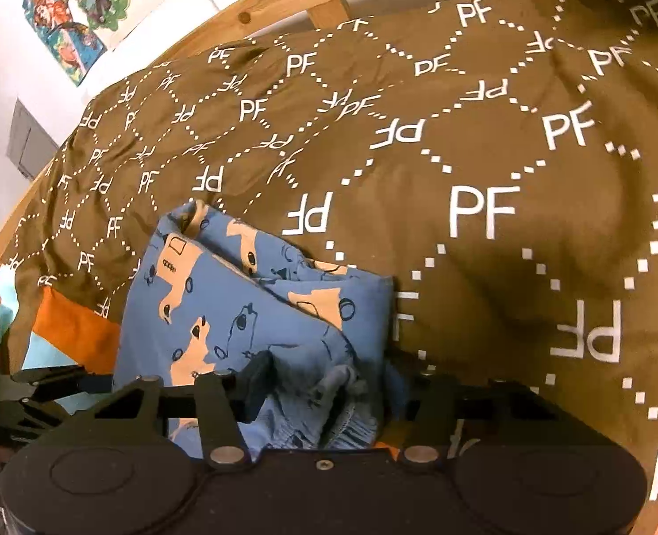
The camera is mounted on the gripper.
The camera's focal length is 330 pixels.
Out of the point at (x=398, y=47) and the point at (x=218, y=82), the one further from the camera is the point at (x=218, y=82).
Between the point at (x=156, y=344) and the point at (x=452, y=330), the more distant from the lens is the point at (x=156, y=344).
Relative to the camera, the point at (x=44, y=268) sits at a depth of thirty-three centimetres.
Between the point at (x=218, y=82) and the point at (x=44, y=268), the distance is thirty-five centimetres.
From the point at (x=452, y=330) to the point at (x=398, y=47) it is twenty-six centimetres.
Seen from the camera, the point at (x=509, y=277) lies at a depth of thirteen centimetres.
Looking through the camera, the point at (x=299, y=378) is about fourteen centimetres away.
